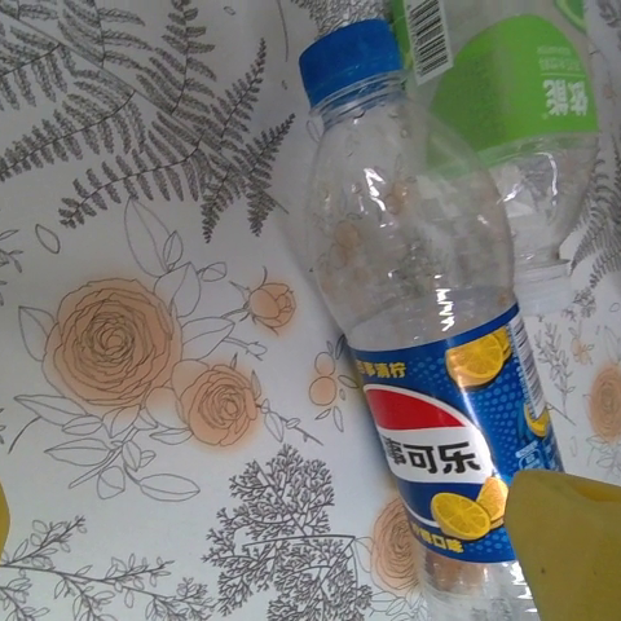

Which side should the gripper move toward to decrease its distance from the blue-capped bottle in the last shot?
Right
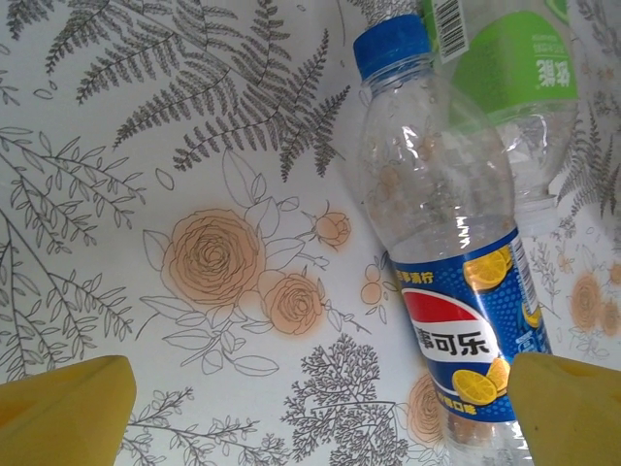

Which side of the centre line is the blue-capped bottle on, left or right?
Right
